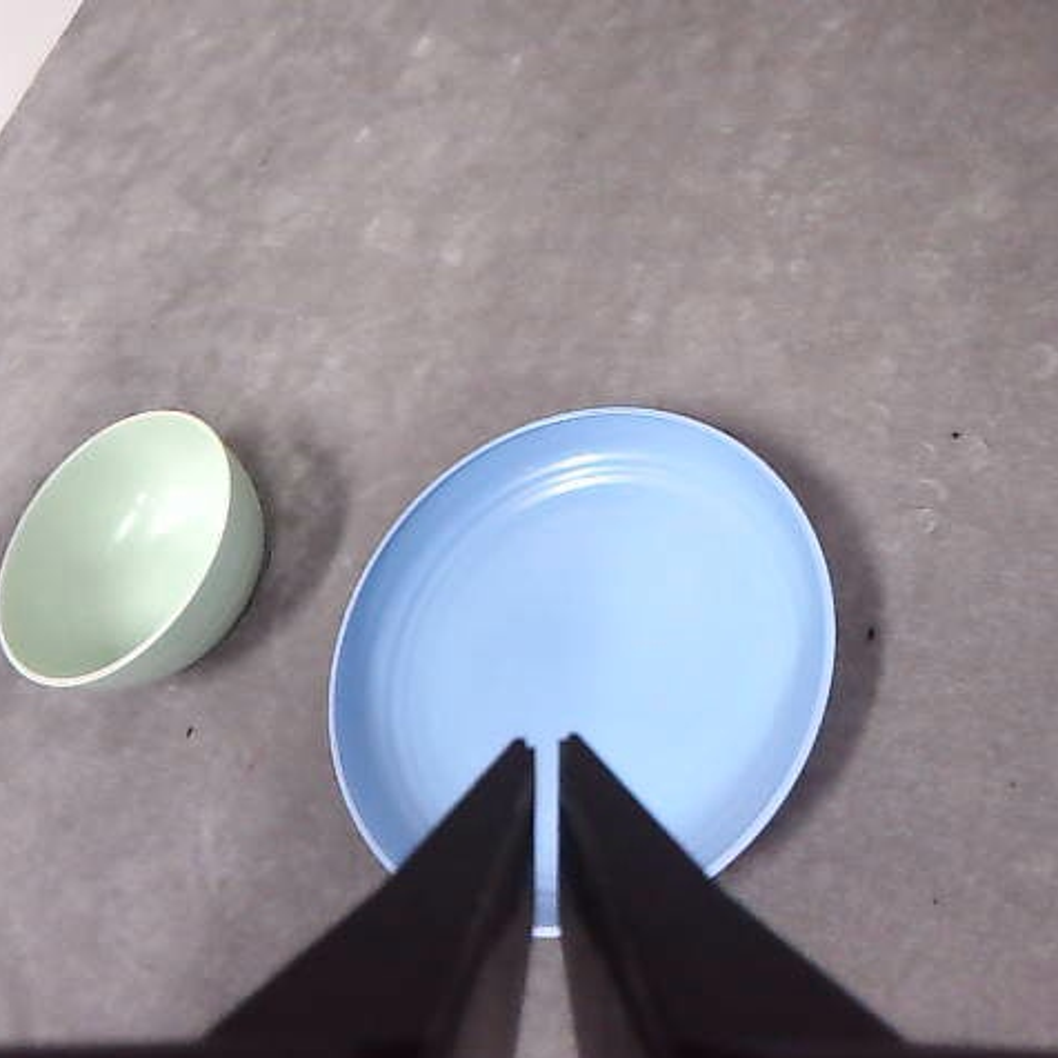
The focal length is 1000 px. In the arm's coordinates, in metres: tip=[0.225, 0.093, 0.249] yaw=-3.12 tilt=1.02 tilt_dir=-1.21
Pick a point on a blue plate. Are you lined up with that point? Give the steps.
Blue plate: pixel (605, 579)
Spot straight below the gripper: (903, 1006)
Offset right in the picture ~ -0.083 m
Offset up in the picture ~ 0.155 m
Picture right, in the arm's axes = (cos(yaw), sin(yaw)) = (cos(-3.12), sin(-3.12)) = (-1.000, -0.022)
Picture up, in the arm's axes = (-sin(yaw), cos(yaw)) = (0.022, -1.000)
Move = offset right * picture right + offset up * picture up = -0.083 * (-1.000, -0.022) + 0.155 * (0.022, -1.000) = (0.086, -0.153) m
New position = tip + move = (0.225, 0.093) + (0.086, -0.153) = (0.311, -0.060) m
Distance to move = sqrt(0.086**2 + (-0.153)**2) = 0.176 m
Lined up (within 0.02 m)? 0.176 >= 0.02, so no
